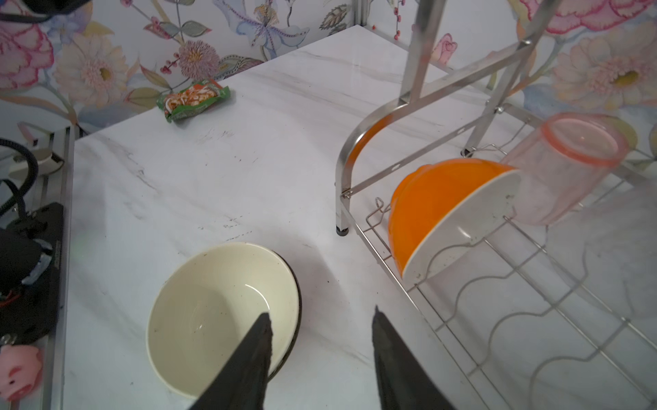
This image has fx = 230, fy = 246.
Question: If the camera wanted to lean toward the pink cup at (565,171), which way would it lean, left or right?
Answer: Right.

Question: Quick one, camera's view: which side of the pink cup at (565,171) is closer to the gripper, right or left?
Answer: Left.

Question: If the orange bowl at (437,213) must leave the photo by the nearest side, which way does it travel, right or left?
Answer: Right.

